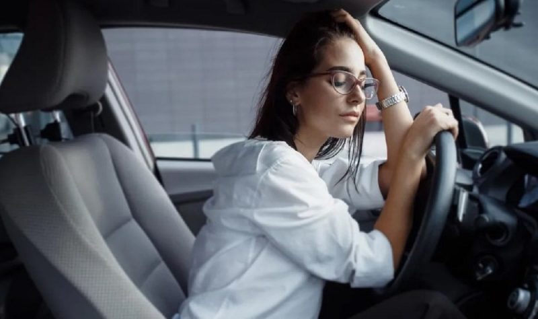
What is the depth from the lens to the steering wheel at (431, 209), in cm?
108.7
